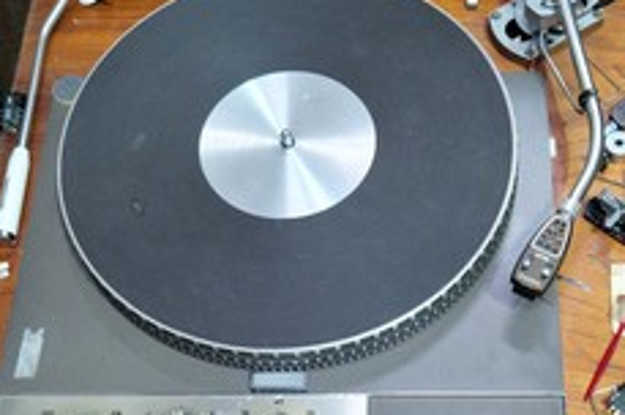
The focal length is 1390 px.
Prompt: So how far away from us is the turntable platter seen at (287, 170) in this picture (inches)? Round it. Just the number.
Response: 36

